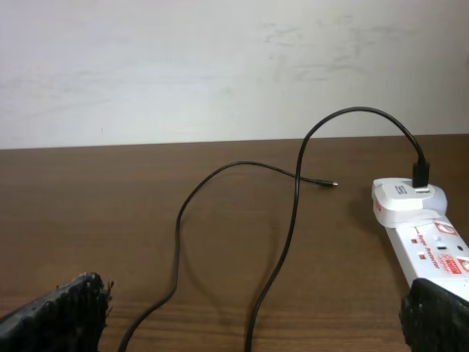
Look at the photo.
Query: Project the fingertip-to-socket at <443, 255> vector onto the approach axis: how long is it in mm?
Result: 170 millimetres
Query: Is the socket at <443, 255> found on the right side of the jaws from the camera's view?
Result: yes
